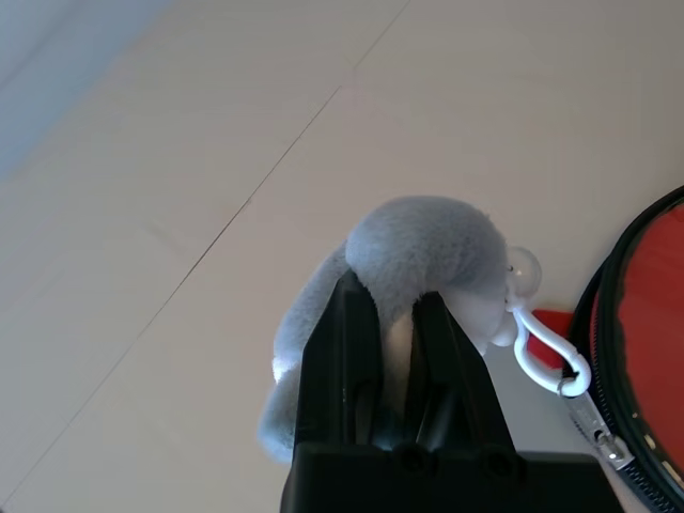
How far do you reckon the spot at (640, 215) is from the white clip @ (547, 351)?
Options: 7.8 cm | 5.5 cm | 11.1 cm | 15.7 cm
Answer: 7.8 cm
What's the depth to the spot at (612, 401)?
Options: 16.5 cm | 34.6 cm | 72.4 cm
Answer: 16.5 cm
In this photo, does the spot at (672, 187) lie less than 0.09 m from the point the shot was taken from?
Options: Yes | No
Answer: No
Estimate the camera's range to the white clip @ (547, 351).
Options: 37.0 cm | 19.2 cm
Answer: 19.2 cm
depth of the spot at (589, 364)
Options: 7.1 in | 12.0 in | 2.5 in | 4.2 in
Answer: 7.1 in
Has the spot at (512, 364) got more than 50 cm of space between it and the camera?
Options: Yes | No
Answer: No
